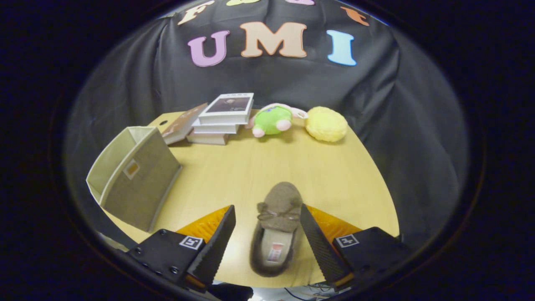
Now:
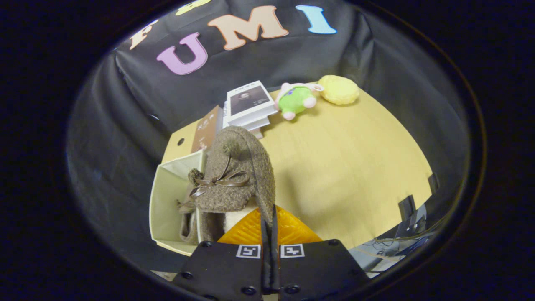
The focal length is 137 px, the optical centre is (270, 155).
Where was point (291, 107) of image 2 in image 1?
[262, 124]
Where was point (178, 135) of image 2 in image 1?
[165, 117]
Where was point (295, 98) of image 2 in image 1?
[271, 116]
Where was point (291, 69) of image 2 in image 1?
[293, 94]
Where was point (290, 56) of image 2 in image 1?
[297, 81]
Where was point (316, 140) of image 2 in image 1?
[270, 164]
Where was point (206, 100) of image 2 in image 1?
[205, 96]
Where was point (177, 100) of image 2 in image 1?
[182, 87]
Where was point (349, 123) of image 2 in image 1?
[317, 158]
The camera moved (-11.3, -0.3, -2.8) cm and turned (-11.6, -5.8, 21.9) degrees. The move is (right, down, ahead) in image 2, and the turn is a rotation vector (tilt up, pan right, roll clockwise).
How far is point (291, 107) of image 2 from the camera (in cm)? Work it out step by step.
Match in image 1: (262, 124)
Lens distortion: too large to triangulate
Depth by eye: about 45.1 cm
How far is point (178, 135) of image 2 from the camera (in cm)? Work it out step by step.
Match in image 1: (165, 117)
Lens distortion: too large to triangulate
Depth by eye: about 70.9 cm
